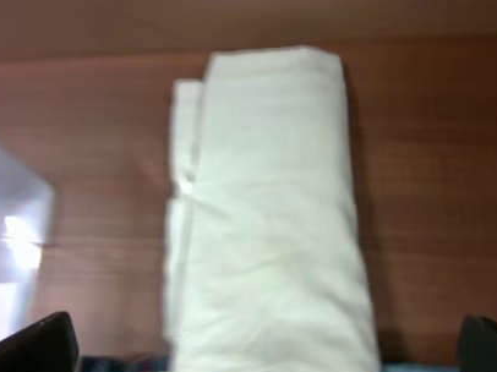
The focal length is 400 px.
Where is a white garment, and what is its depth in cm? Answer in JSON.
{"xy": [271, 332], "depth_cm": 32.3}
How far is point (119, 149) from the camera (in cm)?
44.8
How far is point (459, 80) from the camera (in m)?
0.438
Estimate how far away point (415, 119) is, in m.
0.427
